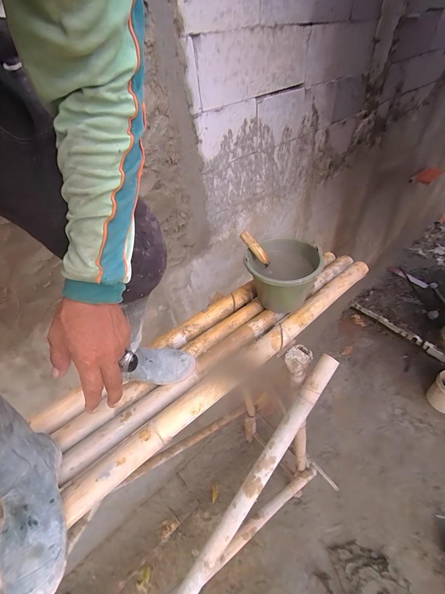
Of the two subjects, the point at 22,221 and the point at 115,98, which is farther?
the point at 22,221

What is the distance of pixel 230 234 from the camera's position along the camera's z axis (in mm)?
1350

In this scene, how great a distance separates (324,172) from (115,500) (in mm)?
2664

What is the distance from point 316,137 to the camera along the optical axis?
1459mm

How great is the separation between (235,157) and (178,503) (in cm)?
265.5

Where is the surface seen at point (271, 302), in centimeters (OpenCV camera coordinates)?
(16.6, 1.9, 91.3)

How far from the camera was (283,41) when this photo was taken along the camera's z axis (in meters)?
1.021

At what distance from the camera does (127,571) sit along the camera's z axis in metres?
2.009

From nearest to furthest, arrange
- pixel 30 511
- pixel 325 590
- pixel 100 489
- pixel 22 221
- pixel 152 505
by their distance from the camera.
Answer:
pixel 22 221 → pixel 30 511 → pixel 100 489 → pixel 325 590 → pixel 152 505

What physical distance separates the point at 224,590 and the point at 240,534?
1.275 metres

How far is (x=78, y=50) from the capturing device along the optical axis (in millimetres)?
230

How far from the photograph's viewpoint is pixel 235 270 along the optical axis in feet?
5.246

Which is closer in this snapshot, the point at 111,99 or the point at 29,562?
the point at 111,99

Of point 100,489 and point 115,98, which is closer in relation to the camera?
point 115,98

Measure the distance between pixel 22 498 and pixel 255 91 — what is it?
1.386m

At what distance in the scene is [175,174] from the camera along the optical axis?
3.203 feet

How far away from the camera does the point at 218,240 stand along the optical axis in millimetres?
1284

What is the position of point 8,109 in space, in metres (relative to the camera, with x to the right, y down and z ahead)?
(-0.264, -0.232, 0.332)

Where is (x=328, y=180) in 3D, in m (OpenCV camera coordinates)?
(0.671, -0.736, 1.697)

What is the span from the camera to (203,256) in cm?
127.7

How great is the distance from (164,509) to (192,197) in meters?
2.516

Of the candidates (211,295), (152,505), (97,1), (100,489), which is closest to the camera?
(97,1)

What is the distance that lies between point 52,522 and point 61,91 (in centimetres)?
65.7
